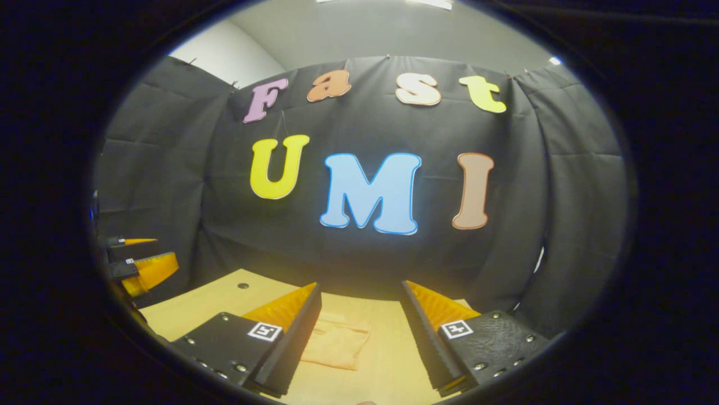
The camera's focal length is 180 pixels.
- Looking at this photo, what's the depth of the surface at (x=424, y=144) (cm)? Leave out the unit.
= 57.1
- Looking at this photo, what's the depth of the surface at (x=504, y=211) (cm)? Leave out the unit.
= 52.7
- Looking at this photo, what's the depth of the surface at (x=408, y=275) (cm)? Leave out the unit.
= 61.5
